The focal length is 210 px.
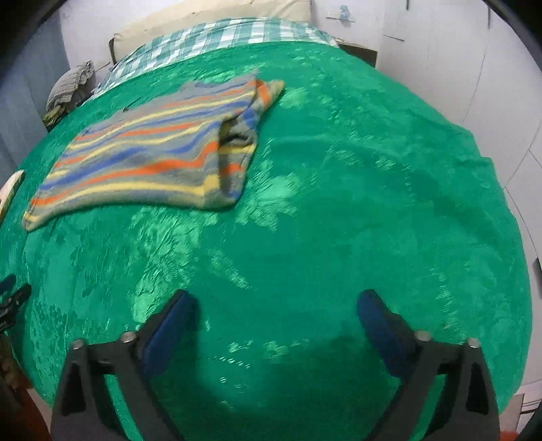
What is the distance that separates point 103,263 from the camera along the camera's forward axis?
125 millimetres

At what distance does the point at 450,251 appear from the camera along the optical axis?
11.0 cm

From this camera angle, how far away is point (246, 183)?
0.149m

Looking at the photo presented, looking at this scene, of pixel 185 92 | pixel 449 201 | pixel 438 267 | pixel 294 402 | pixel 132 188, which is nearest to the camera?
pixel 294 402

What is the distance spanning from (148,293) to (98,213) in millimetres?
115

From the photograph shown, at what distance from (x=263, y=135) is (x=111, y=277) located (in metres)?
0.175

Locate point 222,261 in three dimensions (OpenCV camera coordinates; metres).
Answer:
(-0.030, 0.016, 0.122)

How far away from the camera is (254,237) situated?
0.421ft

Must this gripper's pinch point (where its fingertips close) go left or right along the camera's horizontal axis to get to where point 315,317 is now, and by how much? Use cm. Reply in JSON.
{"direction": "right", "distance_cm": 2.1}

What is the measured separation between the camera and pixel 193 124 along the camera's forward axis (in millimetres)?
199

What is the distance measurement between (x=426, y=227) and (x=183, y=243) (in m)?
0.169

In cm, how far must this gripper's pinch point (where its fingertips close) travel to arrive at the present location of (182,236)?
7.1

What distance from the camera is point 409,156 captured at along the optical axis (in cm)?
15.2

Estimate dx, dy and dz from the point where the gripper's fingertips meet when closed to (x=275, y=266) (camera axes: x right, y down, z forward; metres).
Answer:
(0.000, -0.018, -0.011)

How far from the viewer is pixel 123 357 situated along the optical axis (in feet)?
0.162

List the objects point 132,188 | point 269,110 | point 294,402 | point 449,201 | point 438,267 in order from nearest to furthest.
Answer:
point 294,402 → point 438,267 → point 449,201 → point 132,188 → point 269,110

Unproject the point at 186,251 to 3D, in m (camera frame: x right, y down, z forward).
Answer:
(-0.055, 0.011, 0.126)

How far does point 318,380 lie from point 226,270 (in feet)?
0.263

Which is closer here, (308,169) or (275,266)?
(275,266)

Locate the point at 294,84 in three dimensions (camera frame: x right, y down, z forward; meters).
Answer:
(0.032, -0.216, 0.247)

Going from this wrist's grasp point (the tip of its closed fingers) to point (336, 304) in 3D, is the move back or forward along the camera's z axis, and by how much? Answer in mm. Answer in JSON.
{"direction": "back", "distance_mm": 24}

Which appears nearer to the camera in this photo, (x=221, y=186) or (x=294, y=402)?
(x=294, y=402)

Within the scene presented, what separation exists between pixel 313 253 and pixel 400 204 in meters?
0.077

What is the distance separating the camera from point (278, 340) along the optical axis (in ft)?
0.321

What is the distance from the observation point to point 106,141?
22.1 centimetres

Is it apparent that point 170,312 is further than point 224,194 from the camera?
No

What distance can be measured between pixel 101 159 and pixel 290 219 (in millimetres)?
258
